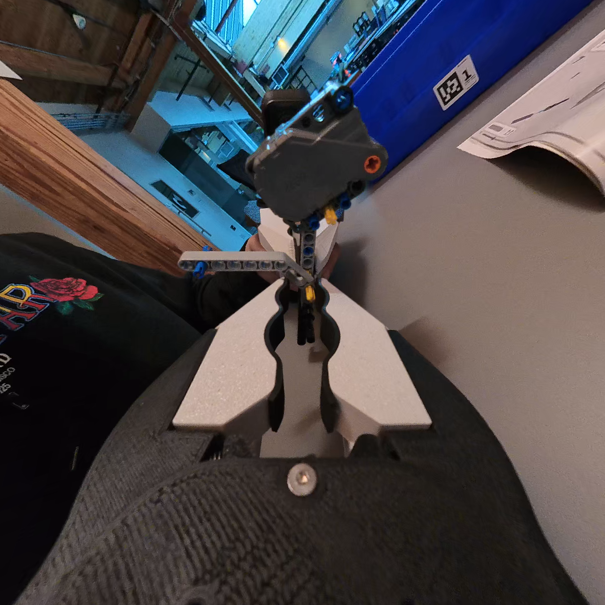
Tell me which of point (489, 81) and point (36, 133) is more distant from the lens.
point (36, 133)
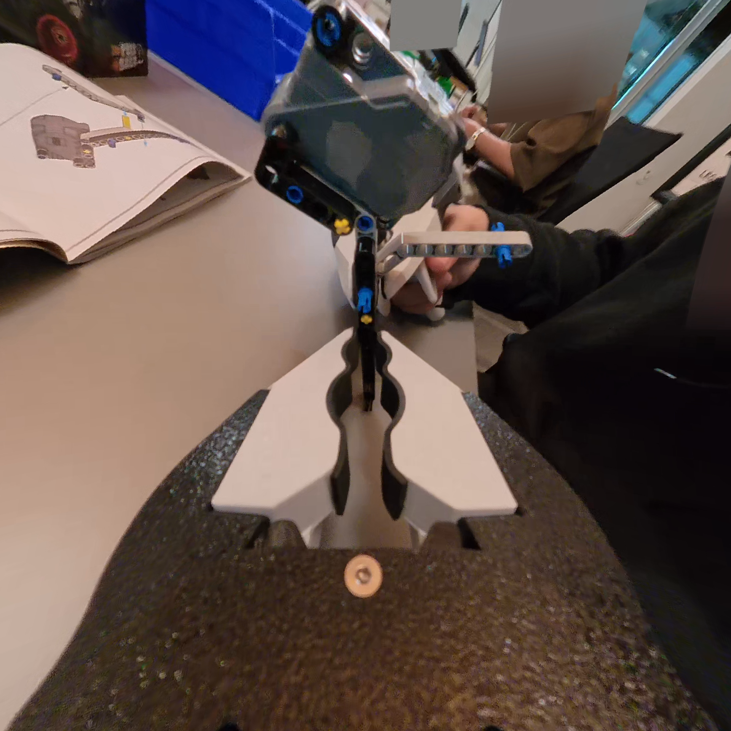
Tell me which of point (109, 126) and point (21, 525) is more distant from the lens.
point (109, 126)
